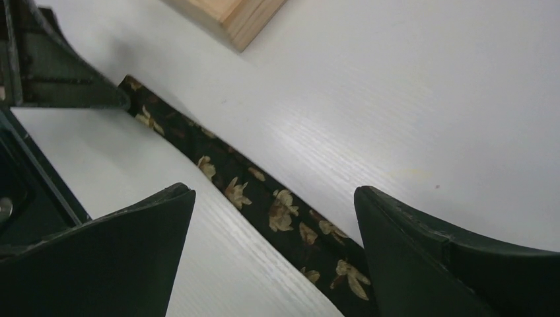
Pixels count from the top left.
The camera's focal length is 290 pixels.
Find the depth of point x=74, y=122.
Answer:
Roughly 355mm
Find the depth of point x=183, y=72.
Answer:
Roughly 326mm
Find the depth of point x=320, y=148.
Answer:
Roughly 260mm
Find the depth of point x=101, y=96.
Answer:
Roughly 264mm
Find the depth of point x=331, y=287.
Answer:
Roughly 218mm
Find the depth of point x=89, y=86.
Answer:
Roughly 257mm
